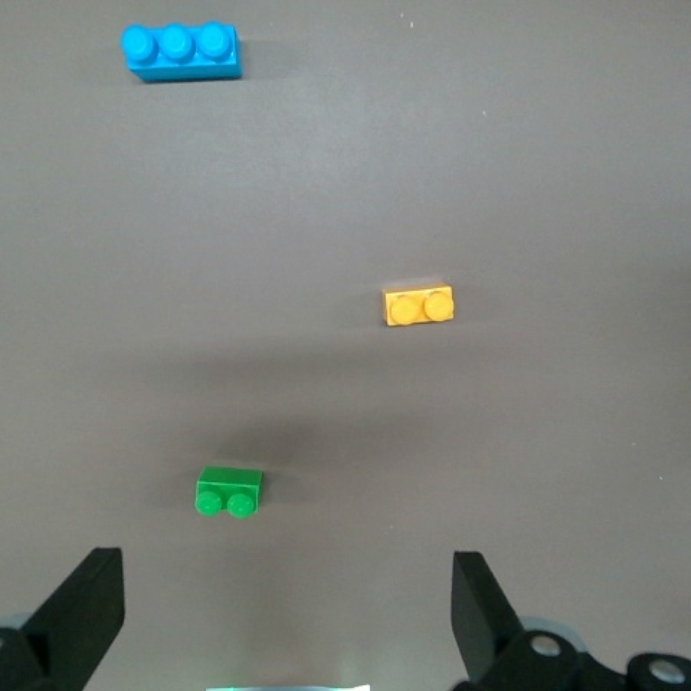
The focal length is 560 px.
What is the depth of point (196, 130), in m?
0.52
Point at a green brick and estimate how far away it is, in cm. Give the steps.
Pixel: (229, 490)
Edges: (196, 489), (259, 494)
Size in pixels = √((259 - 196)² + (494 - 489)²) = 63 px
Actual size ≈ 6.4 cm
Depth = focal length × actual size / size in pixels = 560 × 6.4 / 63 = 56.9 cm
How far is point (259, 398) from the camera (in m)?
0.58
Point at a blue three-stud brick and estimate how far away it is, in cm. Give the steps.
Pixel: (172, 53)
Edges: (124, 54), (238, 49)
Size in pixels = √((238 - 124)² + (54 - 49)²) = 114 px
Actual size ≈ 9.5 cm
Depth = focal length × actual size / size in pixels = 560 × 9.5 / 114 = 46.7 cm
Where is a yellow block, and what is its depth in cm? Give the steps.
Pixel: (428, 303)
Edges: (383, 308), (452, 301)
Size in pixels = √((452 - 383)² + (308 - 301)²) = 69 px
Actual size ≈ 6.4 cm
Depth = focal length × actual size / size in pixels = 560 × 6.4 / 69 = 51.9 cm
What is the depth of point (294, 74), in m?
0.51
